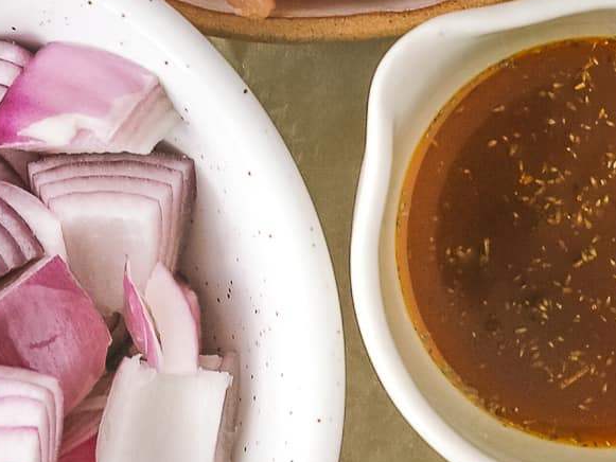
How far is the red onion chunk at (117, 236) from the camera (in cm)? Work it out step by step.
Endpoints: (108, 154), (108, 317)
Actual size ~ 2.7 cm
Size in pixels = 317 - 154 = 163 px
Focal length ~ 3470 px
Distance = focal length * actual size / size in pixels = 3470 * 2.7 / 163 = 57.5 cm
